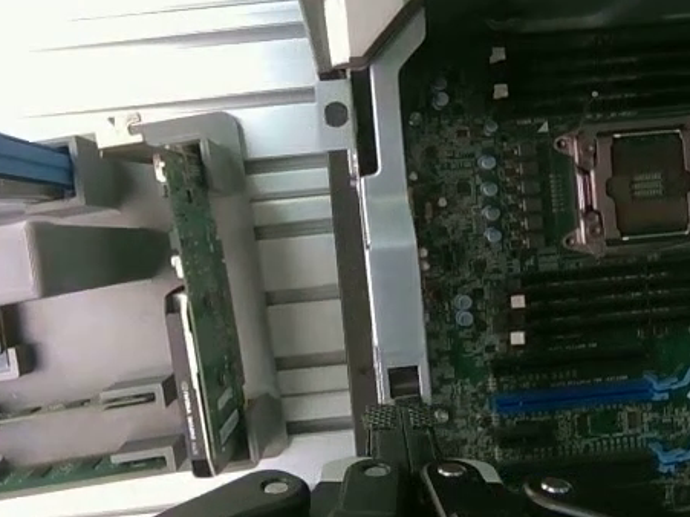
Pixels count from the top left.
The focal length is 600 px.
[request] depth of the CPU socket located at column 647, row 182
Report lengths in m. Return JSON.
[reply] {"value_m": 0.334}
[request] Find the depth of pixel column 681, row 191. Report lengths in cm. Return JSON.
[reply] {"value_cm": 33.3}
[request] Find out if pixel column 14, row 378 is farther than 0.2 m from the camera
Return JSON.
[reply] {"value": true}
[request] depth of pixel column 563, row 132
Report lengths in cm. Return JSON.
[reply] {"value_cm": 33.7}
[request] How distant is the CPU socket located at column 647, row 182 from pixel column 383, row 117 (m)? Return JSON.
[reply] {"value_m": 0.203}
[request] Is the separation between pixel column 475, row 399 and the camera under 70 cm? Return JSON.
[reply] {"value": true}
